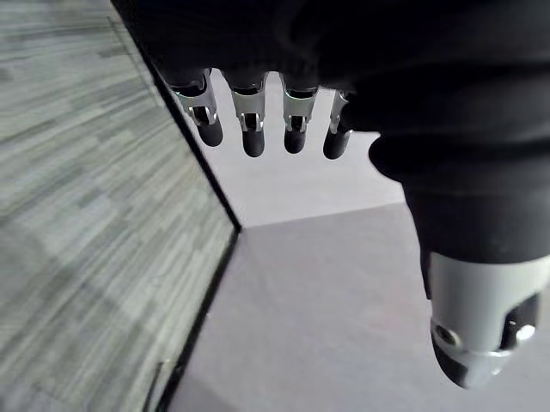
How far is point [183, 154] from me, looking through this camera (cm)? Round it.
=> 121 cm.
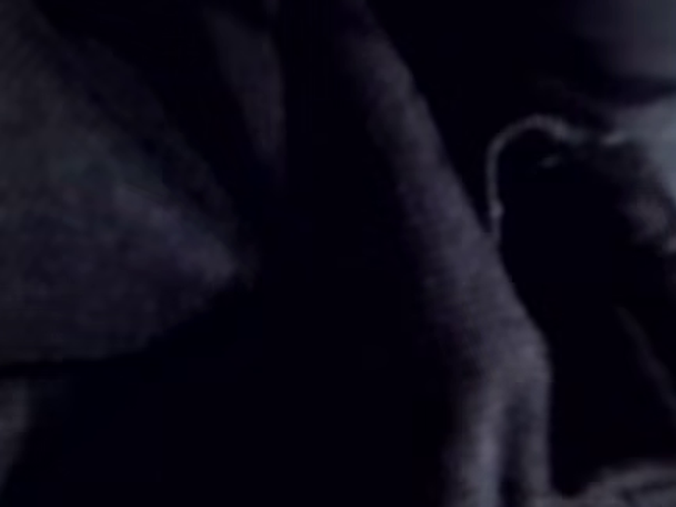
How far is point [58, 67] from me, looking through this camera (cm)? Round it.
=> 7 cm.
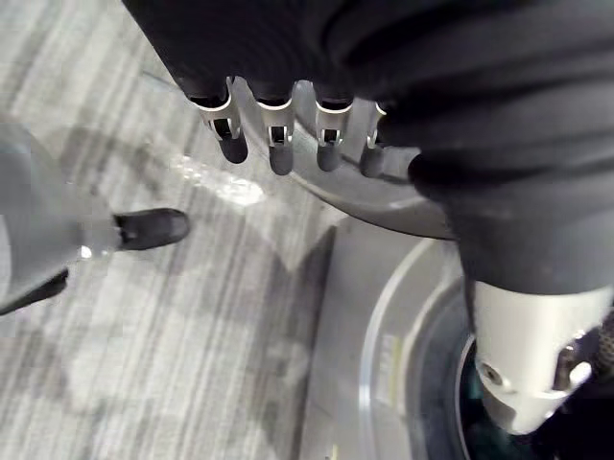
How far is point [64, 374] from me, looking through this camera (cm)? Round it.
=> 46 cm.
